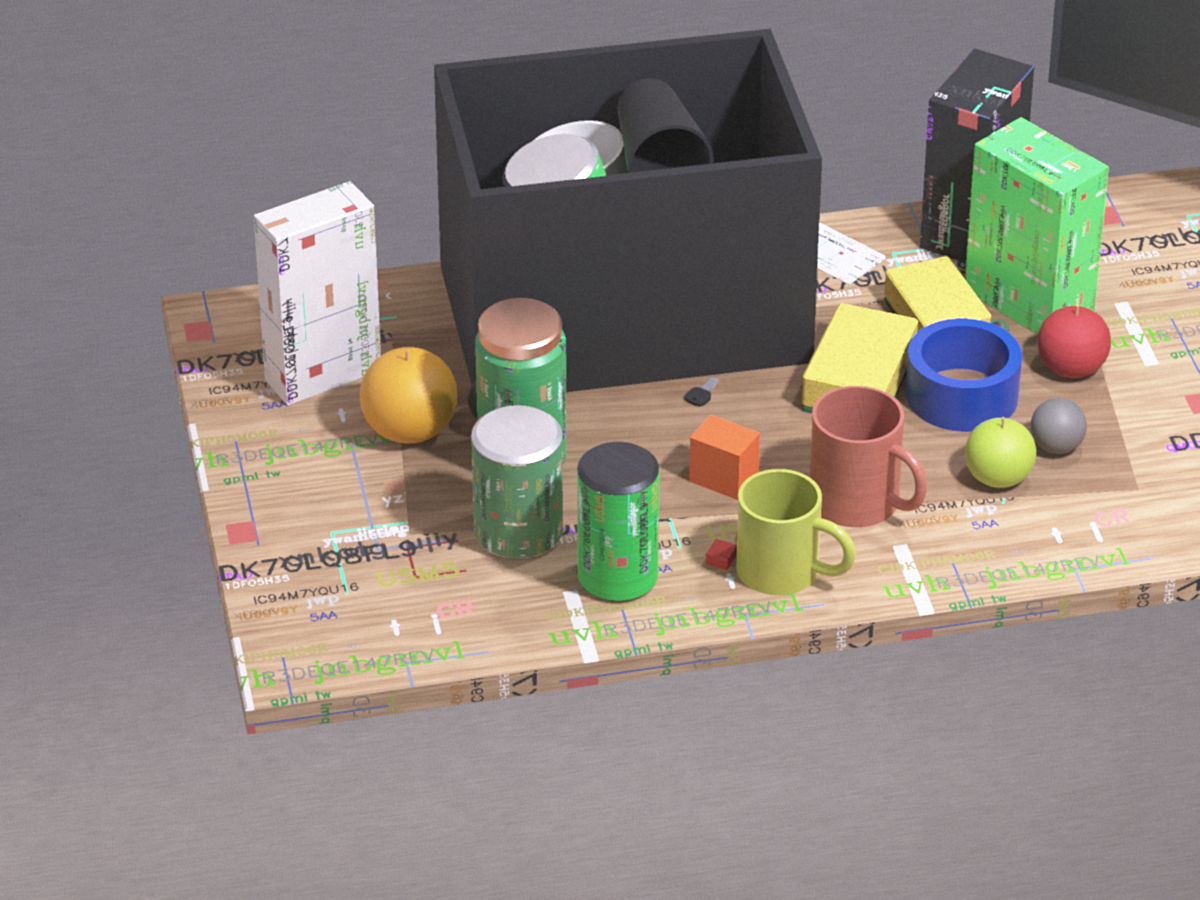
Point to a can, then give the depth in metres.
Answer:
(618,521), 3.242 metres

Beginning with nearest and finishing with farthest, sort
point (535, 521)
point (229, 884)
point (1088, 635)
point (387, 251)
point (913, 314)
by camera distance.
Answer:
point (535, 521) → point (913, 314) → point (229, 884) → point (1088, 635) → point (387, 251)

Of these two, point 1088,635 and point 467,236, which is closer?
point 467,236

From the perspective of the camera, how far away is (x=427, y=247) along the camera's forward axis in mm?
5048

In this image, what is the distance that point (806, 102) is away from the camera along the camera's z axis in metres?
5.291

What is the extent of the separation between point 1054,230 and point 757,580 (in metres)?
0.440

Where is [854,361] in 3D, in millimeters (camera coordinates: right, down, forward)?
(219, -76, 3482)

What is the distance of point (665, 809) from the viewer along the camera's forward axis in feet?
14.045

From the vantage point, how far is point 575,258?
3422 mm

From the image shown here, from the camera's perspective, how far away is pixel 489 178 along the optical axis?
3588mm

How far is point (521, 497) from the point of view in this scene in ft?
10.811

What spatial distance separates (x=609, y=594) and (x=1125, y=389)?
1.738 feet

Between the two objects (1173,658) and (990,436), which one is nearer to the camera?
(990,436)

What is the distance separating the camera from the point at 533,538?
3326mm

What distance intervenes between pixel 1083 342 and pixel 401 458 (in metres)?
0.597

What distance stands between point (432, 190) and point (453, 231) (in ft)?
5.358

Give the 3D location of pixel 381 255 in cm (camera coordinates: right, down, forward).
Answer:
(-27.2, -24.2, 503.5)

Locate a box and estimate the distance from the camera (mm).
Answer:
(955, 135), 3576 mm

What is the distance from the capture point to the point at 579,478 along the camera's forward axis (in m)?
3.242
